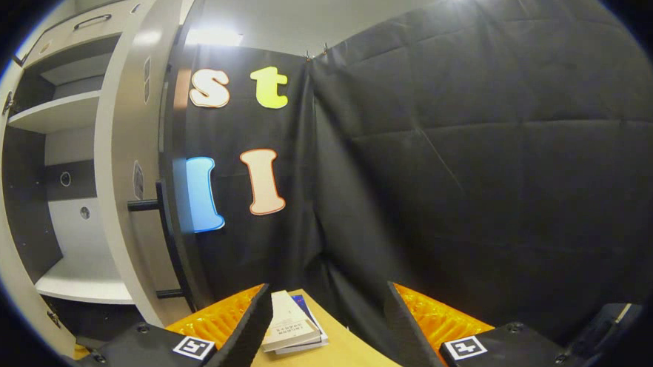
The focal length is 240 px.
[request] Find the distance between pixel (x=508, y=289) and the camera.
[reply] Looking through the camera, pixel (x=508, y=289) is about 45.8 cm away.
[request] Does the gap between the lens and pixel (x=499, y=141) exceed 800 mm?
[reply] No
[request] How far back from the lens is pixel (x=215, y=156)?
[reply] Pixel (x=215, y=156) has a depth from the camera of 85.6 cm.
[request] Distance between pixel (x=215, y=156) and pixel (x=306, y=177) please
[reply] Pixel (x=215, y=156) and pixel (x=306, y=177) sit about 45.0 cm from each other.
